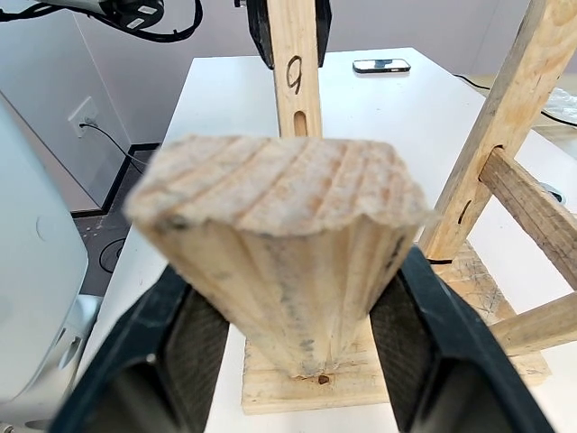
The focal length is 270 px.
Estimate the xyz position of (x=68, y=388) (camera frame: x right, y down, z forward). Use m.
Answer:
(-0.187, 0.135, 0.226)

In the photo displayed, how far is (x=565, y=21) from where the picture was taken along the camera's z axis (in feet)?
0.413

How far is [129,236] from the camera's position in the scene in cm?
33.9

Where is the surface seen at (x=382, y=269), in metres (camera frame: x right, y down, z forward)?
(0.020, 0.010, 0.062)

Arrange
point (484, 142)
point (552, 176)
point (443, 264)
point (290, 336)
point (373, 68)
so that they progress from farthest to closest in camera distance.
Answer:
point (373, 68) > point (552, 176) > point (443, 264) > point (484, 142) > point (290, 336)

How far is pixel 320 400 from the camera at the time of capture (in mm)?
209

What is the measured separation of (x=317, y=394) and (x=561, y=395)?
18.4 centimetres

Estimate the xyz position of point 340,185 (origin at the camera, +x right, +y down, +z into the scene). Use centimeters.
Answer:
(1.0, -0.9, 5.8)

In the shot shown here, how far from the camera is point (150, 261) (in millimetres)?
312

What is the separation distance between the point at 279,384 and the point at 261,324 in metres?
0.174

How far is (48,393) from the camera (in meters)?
0.221

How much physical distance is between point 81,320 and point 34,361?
0.065 metres

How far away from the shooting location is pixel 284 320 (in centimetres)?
7.2

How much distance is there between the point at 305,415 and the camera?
8.03 inches

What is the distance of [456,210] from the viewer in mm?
225

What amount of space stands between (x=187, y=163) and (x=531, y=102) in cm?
20.1

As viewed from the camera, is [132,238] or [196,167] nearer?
[196,167]

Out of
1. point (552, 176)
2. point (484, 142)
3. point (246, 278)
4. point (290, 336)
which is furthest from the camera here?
point (552, 176)

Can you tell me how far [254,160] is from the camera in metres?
0.063

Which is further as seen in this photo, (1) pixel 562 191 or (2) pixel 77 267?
(1) pixel 562 191

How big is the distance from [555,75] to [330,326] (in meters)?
0.188

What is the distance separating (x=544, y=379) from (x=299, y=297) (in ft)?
0.862

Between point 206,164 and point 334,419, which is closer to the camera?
point 206,164
